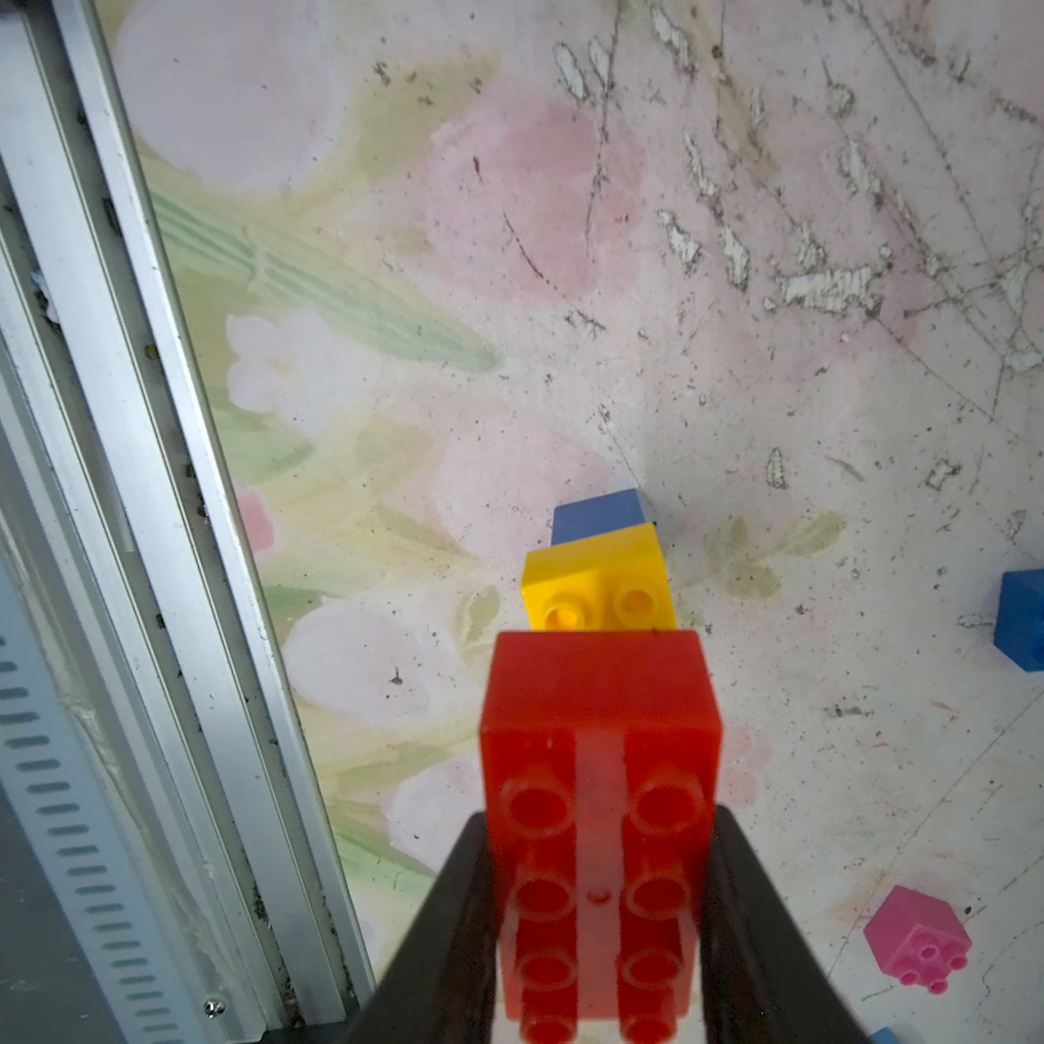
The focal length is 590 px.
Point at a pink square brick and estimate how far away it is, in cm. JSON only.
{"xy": [913, 933], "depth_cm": 27.0}
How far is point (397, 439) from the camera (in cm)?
21.3
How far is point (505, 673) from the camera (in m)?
0.085
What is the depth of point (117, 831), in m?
0.262
